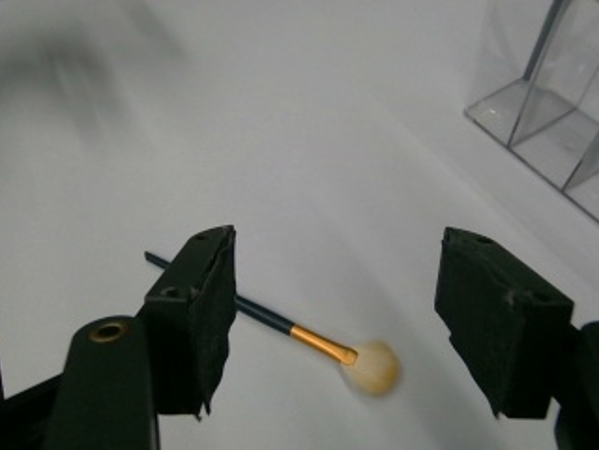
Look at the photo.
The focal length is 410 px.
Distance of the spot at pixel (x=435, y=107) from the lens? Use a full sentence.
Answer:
In camera coordinates, the spot at pixel (x=435, y=107) has a depth of 28.0 cm.
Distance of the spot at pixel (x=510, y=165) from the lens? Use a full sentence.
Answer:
In camera coordinates, the spot at pixel (x=510, y=165) has a depth of 24.6 cm.
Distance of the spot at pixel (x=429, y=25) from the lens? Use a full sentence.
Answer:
In camera coordinates, the spot at pixel (x=429, y=25) has a depth of 32.8 cm.
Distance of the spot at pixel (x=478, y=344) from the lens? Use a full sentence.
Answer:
In camera coordinates, the spot at pixel (x=478, y=344) has a depth of 8.1 cm.
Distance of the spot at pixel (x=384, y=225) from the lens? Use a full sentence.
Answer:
In camera coordinates, the spot at pixel (x=384, y=225) has a depth of 23.9 cm.
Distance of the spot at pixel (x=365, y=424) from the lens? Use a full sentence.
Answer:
In camera coordinates, the spot at pixel (x=365, y=424) has a depth of 18.7 cm.
